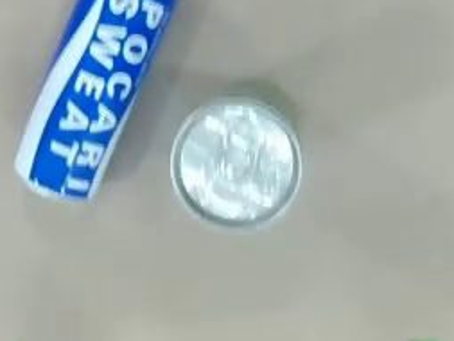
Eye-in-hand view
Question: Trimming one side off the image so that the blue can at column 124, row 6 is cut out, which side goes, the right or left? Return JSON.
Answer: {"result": "left"}

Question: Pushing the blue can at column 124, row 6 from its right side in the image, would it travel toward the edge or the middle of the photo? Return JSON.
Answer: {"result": "the edge"}

